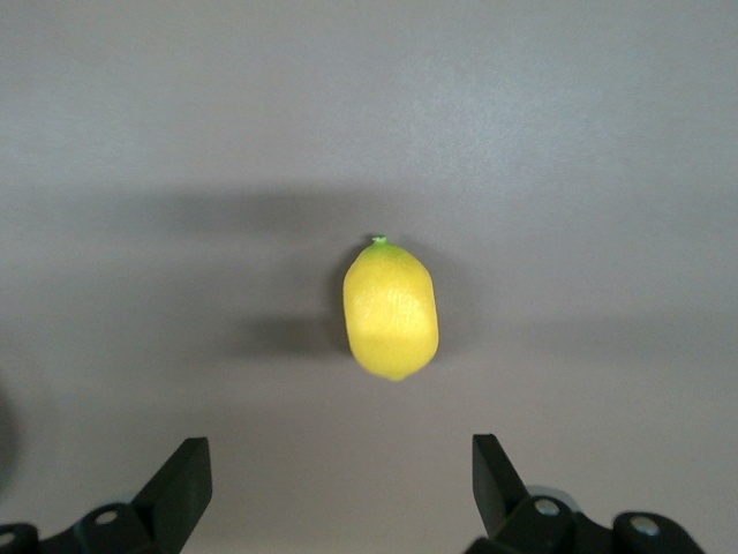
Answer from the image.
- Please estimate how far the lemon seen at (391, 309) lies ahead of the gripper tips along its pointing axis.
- Around 4.0 in to go.
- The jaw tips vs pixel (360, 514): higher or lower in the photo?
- The jaw tips are higher in the photo.
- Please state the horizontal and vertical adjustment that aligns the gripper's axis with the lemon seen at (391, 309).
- The gripper should go 0.9 in right and 1.2 in up.
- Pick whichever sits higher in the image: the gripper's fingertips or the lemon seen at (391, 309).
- In the image, the lemon seen at (391, 309) appears higher than the gripper's fingertips.
